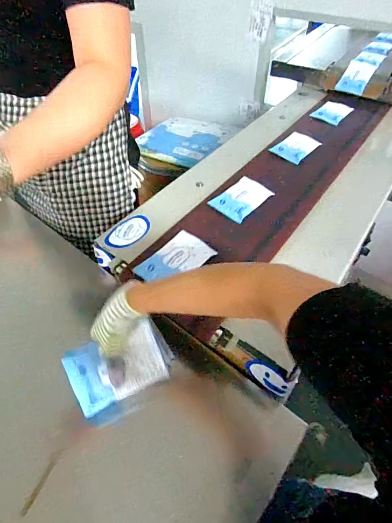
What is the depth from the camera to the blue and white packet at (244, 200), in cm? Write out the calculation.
Edges: (207, 204), (274, 193)
True span across the line of sight ~ 15.2 cm
Apparent span = sqrt((274 - 207)**2 + (204 - 193)**2) = 68 px
Focal length ~ 340 px
Depth = focal length * true span / apparent span = 340 * 15.2 / 68 = 76.0 cm
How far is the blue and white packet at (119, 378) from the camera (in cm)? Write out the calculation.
Edges: (70, 387), (164, 340)
True span across the line of sight ~ 15.7 cm
Apparent span = sqrt((164 - 70)**2 + (387 - 340)**2) = 105 px
Depth = focal length * true span / apparent span = 340 * 15.7 / 105 = 50.8 cm
